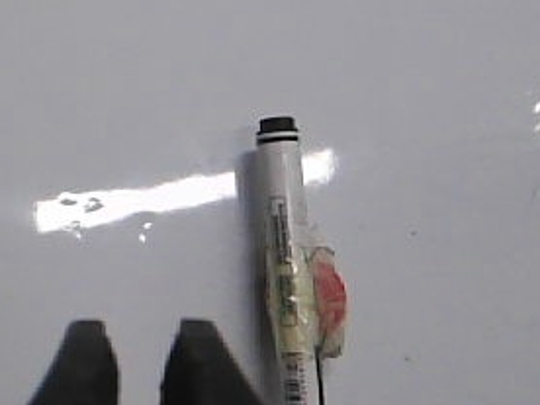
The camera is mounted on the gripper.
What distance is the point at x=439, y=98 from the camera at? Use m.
around 0.379 meters

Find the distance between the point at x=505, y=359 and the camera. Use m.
around 0.382 meters

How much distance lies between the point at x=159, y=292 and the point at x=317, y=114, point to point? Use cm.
around 8.9 centimeters

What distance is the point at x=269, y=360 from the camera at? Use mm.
around 357 millimeters

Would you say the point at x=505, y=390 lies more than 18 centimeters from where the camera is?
yes

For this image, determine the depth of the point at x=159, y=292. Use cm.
around 34.7 centimeters

